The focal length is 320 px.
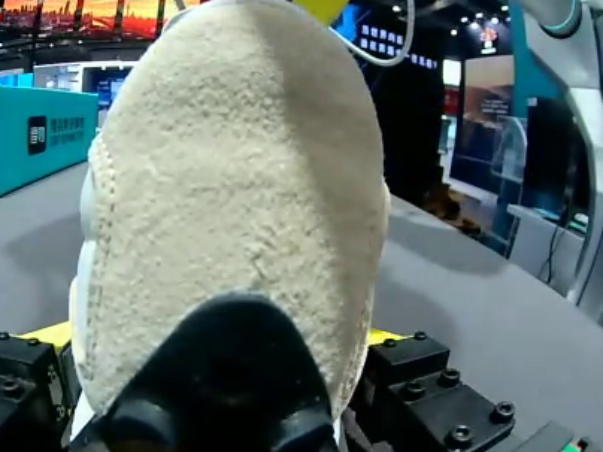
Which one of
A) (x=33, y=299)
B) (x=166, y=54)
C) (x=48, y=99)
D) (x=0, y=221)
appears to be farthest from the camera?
(x=48, y=99)

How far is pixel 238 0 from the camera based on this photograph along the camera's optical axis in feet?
0.19

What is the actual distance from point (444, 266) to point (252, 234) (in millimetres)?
270

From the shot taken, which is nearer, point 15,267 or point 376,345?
point 376,345

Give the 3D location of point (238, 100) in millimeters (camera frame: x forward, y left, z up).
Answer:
(57, 12, 24)

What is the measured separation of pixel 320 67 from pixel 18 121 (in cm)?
41.6

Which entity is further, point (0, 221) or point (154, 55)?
point (0, 221)

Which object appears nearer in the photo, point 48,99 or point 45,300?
point 45,300

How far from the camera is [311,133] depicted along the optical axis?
63mm

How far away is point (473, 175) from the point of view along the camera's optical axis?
178.76 inches

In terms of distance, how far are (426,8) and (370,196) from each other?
5335 mm

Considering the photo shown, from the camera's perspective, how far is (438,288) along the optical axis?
0.773ft

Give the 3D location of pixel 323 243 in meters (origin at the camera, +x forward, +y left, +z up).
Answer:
(0.064, -0.004, -0.004)

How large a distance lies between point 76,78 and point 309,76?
17.982 ft

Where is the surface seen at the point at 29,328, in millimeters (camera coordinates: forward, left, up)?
(104, 126, -54)

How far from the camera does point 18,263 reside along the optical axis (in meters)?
0.15

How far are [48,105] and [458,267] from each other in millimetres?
569

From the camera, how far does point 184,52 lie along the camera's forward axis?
5.4cm

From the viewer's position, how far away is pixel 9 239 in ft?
0.57

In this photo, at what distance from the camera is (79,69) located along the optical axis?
11.895 feet

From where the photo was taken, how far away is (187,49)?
0.06 meters

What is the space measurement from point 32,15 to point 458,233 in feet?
20.87

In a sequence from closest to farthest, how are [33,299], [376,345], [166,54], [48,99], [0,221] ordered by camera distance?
[166,54] < [376,345] < [33,299] < [0,221] < [48,99]
